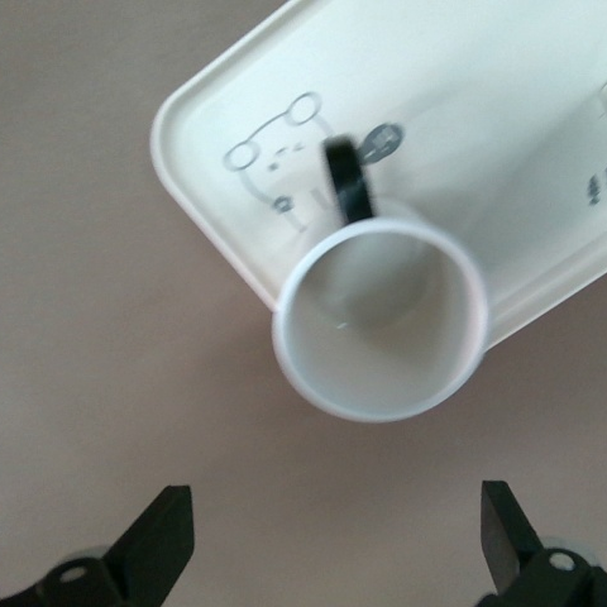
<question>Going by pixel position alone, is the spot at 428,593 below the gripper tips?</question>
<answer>Yes.</answer>
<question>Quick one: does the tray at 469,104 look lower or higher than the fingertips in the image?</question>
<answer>Higher.</answer>
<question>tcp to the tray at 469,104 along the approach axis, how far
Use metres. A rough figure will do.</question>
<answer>0.11 m.</answer>
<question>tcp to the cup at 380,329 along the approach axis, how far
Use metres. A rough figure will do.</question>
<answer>0.15 m.</answer>
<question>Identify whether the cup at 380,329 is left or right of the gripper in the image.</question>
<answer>Right.</answer>
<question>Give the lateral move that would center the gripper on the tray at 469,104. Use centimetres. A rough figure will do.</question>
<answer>Right: 6 cm.</answer>
